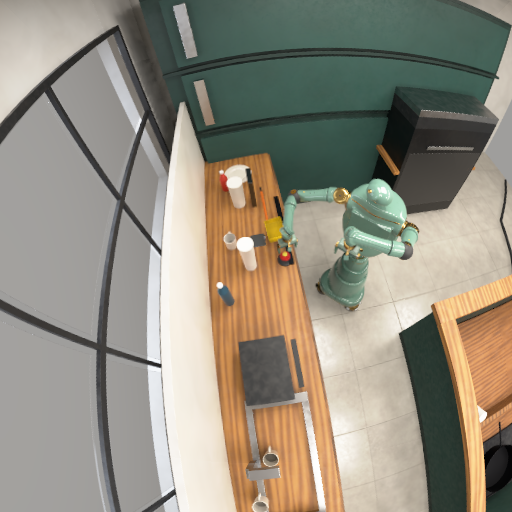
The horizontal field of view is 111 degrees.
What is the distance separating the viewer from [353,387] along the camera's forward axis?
219.3 cm

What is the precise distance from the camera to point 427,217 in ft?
9.872

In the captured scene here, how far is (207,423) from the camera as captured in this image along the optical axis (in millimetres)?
1134

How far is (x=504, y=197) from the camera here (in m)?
2.991

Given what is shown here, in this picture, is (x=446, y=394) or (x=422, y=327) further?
(x=422, y=327)

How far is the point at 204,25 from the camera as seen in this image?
1.327m

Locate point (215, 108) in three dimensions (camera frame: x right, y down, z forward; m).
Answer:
(-0.342, -1.247, 1.975)

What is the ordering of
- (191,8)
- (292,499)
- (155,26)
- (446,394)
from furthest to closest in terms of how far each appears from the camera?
(446,394) > (155,26) > (191,8) > (292,499)

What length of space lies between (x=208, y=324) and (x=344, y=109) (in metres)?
2.175

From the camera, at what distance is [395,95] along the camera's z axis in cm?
192.1

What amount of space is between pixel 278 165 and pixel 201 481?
8.831ft

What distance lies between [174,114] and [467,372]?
3819mm

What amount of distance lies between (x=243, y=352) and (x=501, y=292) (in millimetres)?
2203

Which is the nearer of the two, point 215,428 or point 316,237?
point 215,428

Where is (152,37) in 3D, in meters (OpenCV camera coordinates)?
(-0.752, -1.588, 1.348)

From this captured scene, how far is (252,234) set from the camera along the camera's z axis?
2.031 meters

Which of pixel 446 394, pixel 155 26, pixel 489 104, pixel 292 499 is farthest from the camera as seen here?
pixel 489 104

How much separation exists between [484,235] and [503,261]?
0.478m

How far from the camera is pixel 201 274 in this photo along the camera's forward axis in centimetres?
170.3

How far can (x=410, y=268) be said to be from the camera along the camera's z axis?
2704mm

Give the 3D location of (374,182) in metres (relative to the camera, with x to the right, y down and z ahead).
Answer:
(0.643, -0.399, 1.296)

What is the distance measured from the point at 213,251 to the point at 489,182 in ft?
15.594
